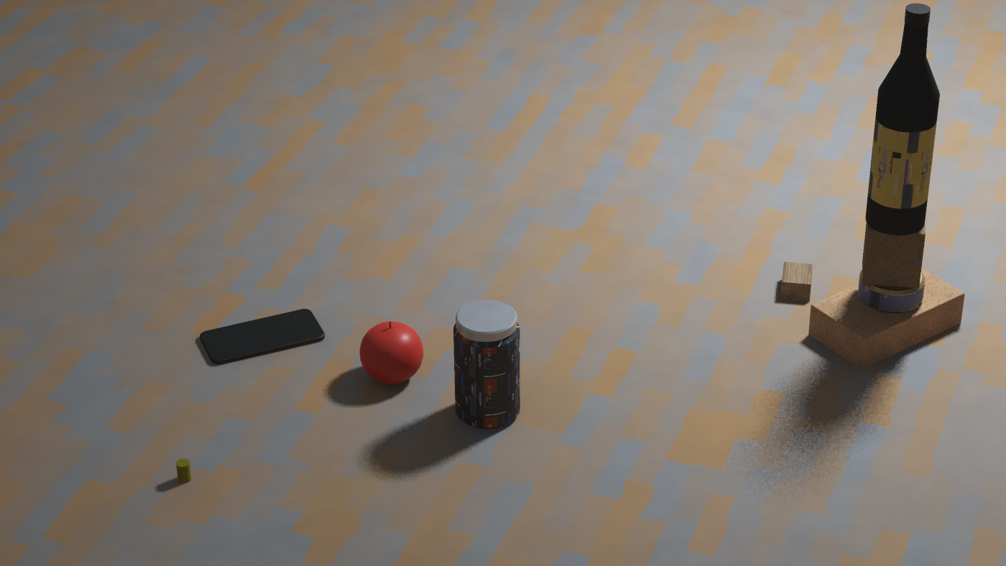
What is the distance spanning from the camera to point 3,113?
10.965ft

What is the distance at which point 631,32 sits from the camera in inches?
140.46

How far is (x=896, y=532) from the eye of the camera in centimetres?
245.3

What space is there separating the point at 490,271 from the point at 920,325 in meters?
0.596

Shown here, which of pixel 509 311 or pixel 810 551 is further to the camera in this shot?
pixel 509 311

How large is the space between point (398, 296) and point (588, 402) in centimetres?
35.5

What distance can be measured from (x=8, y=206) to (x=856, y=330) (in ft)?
4.118

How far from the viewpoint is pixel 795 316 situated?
9.305 ft

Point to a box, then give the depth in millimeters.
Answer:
(882, 330), 2721 millimeters

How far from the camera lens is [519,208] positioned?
3.080 metres

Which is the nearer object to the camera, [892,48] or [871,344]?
[871,344]

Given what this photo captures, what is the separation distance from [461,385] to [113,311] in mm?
550

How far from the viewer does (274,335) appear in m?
2.793

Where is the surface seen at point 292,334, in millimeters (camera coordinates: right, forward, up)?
(-280, 2795, -68)

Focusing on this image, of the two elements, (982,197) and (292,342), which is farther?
(982,197)

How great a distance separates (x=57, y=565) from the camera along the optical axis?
2415 millimetres

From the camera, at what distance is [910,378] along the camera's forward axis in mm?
2712

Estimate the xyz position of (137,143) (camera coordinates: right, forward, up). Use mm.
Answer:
(-566, 3255, 216)
